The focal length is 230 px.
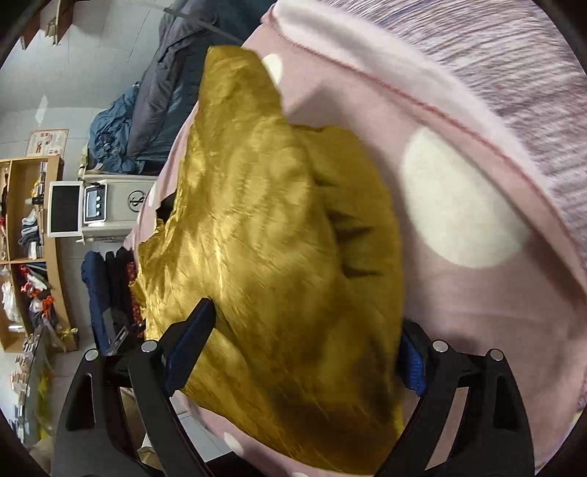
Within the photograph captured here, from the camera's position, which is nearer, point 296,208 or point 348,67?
point 296,208

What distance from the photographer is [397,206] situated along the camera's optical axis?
4.33 inches

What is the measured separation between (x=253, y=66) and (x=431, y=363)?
16.9cm

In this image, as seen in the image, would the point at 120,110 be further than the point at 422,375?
Yes

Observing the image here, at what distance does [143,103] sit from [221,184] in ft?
4.61

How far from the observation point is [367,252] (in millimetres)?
95

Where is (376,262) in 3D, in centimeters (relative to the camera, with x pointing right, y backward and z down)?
(3.7, -9.2, 1.0)

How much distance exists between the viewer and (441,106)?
7.9 centimetres

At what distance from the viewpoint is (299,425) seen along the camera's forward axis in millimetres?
89

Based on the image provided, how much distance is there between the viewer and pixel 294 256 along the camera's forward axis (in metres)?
0.09

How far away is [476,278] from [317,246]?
8.2cm

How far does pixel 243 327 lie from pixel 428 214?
108 mm

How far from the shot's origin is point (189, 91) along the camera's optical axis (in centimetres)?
71.7

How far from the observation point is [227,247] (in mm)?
106

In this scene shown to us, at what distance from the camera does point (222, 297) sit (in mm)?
108

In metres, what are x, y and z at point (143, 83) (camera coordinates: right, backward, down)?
(-1.139, -1.119, -1.186)

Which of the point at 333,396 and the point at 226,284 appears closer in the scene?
the point at 333,396
